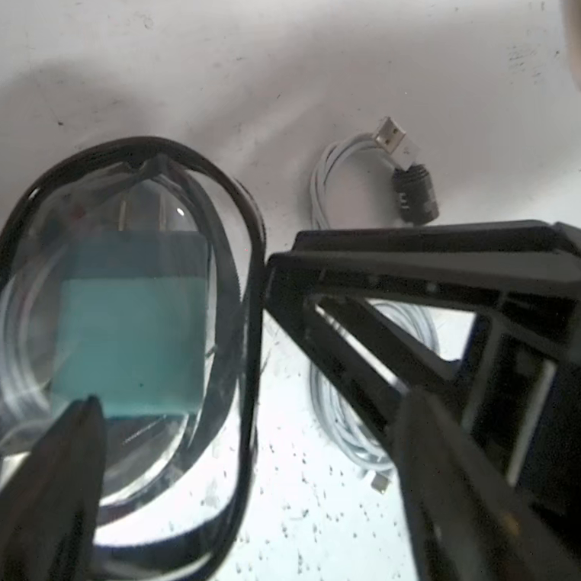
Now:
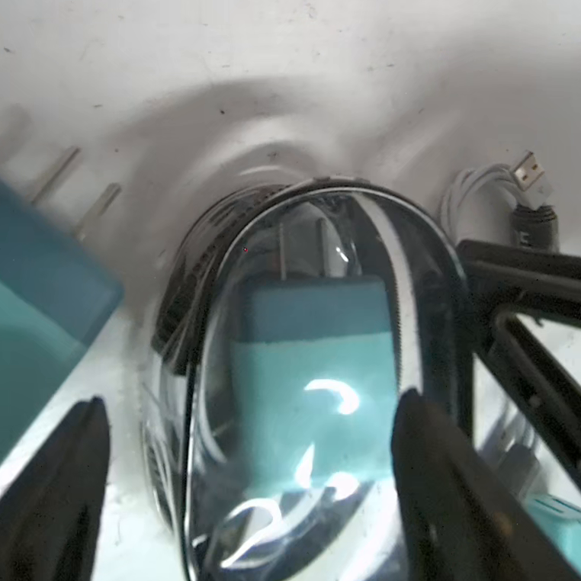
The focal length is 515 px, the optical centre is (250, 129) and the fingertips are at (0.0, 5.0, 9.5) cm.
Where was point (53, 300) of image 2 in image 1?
out of view
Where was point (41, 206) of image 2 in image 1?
out of view
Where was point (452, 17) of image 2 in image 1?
[303, 6]
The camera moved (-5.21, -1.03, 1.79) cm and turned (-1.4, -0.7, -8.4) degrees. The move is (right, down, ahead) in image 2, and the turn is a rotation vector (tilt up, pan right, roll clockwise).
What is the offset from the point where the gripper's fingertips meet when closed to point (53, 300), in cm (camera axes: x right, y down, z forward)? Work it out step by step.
Match in image 1: out of view, so can't triangulate
Depth ≈ 10.2 cm
Right of the camera ≈ -3.9 cm
Down from the camera ≈ 3.2 cm
Offset = (right, down, depth) - fingertips = (-3.9, 3.2, 10.2) - (0.0, 5.0, 9.5) = (-3.9, -1.8, 0.7) cm
If I closed now, would that point be between the fingertips? maybe
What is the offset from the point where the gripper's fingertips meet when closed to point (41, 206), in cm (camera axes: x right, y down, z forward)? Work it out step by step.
Match in image 1: out of view, so can't triangulate
Depth ≈ 12.6 cm
Right of the camera = (x - centre x) * depth / focal length = (41 - 250) * 12.6 / 515 = -5.1 cm
Down from the camera = (y - centre y) * depth / focal length = (206 - 129) * 12.6 / 515 = 1.9 cm
Offset = (right, down, depth) - fingertips = (-5.1, 1.9, 12.6) - (0.0, 5.0, 9.5) = (-5.1, -3.1, 3.1) cm
If I closed now, would that point be between the fingertips? no
